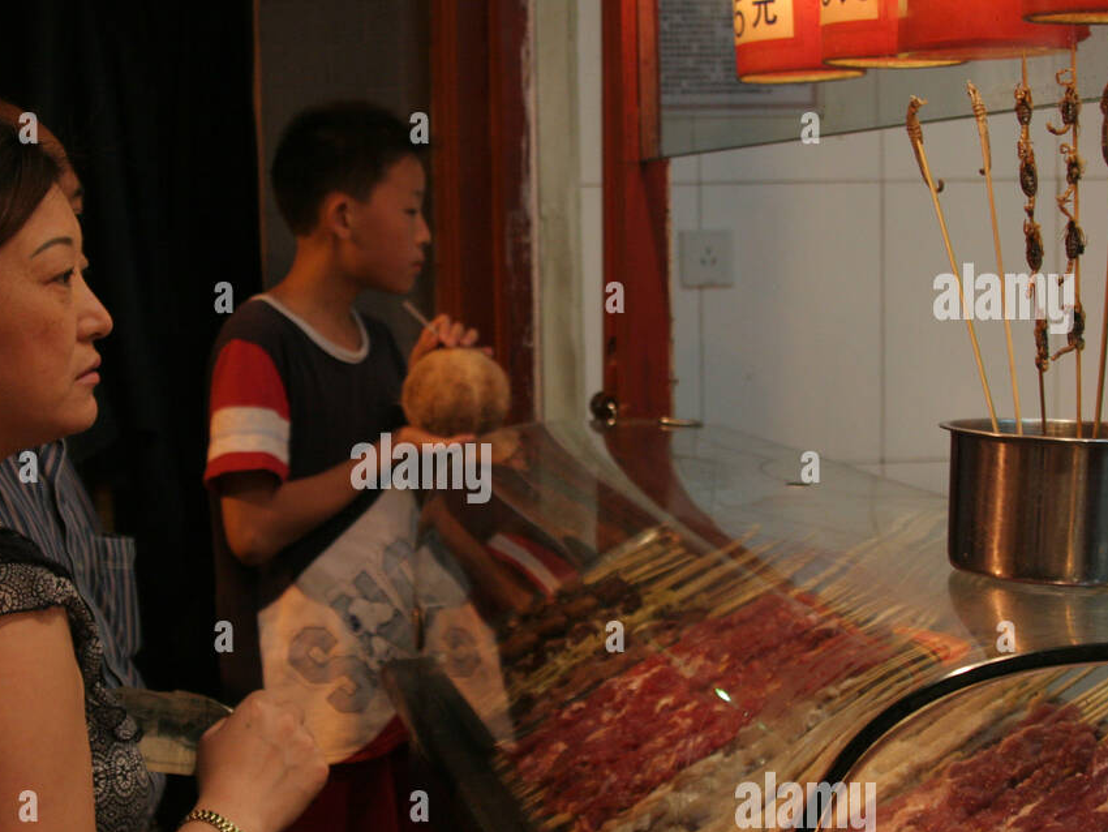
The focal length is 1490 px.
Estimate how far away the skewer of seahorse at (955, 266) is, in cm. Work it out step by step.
Edge pixels: (913, 96), (991, 429)
Physical size ~ 34.2 cm
Size in the image = sqrt((991 - 913)**2 + (429 - 96)**2) = 342 px
Depth = focal length * physical size / size in the image = 1490 * 34.2 / 342 = 149.0 cm
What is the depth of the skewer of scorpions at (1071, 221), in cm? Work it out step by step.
Edge pixels: (1066, 65), (1079, 435)
Physical size ~ 31.9 cm
Size in the image = sqrt((1079 - 1066)**2 + (435 - 65)**2) = 370 px
Depth = focal length * physical size / size in the image = 1490 * 31.9 / 370 = 128.5 cm
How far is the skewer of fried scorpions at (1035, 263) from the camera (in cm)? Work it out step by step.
Edge pixels: (1020, 64), (1046, 421)
Physical size ~ 32.2 cm
Size in the image = sqrt((1046 - 1020)**2 + (421 - 64)**2) = 358 px
Depth = focal length * physical size / size in the image = 1490 * 32.2 / 358 = 134.0 cm
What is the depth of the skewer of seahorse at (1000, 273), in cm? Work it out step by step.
Edge pixels: (973, 82), (1022, 427)
Physical size ~ 31.8 cm
Size in the image = sqrt((1022 - 973)**2 + (427 - 82)**2) = 348 px
Depth = focal length * physical size / size in the image = 1490 * 31.8 / 348 = 136.2 cm
